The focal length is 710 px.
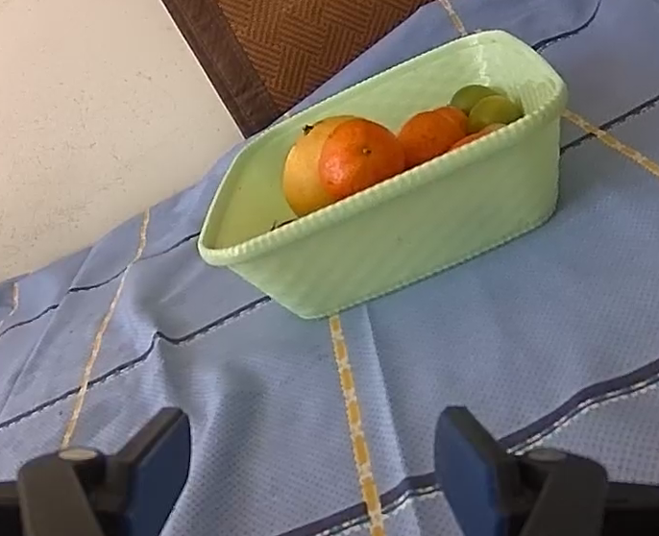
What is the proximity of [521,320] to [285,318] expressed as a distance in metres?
0.12

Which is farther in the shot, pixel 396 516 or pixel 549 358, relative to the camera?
pixel 549 358

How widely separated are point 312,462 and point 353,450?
16 mm

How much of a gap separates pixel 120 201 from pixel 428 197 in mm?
413

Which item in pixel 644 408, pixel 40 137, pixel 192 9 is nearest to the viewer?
pixel 644 408

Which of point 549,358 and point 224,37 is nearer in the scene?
point 549,358

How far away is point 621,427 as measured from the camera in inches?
7.63

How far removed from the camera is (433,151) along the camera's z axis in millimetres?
347

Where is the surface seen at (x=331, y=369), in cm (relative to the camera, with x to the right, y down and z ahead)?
(0.1, 4.1, 28.6)

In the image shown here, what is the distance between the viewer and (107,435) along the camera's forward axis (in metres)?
0.33

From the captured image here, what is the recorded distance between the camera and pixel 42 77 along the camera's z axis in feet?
1.85

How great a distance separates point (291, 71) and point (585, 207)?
0.33 metres

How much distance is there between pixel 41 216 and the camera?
0.62 m

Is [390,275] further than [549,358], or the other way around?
[390,275]

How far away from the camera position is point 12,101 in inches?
22.40

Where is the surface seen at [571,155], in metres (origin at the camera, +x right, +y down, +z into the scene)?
(0.118, -0.055, 0.333)

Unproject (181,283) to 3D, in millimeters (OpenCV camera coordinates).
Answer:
(-91, 10, 436)

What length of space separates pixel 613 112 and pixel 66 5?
17.04 inches

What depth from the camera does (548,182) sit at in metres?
0.29

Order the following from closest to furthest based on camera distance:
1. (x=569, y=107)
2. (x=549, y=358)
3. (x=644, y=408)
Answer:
1. (x=644, y=408)
2. (x=549, y=358)
3. (x=569, y=107)

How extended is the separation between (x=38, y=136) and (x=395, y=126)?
1.110ft

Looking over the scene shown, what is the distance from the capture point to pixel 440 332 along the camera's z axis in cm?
27.3

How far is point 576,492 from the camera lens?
83 millimetres
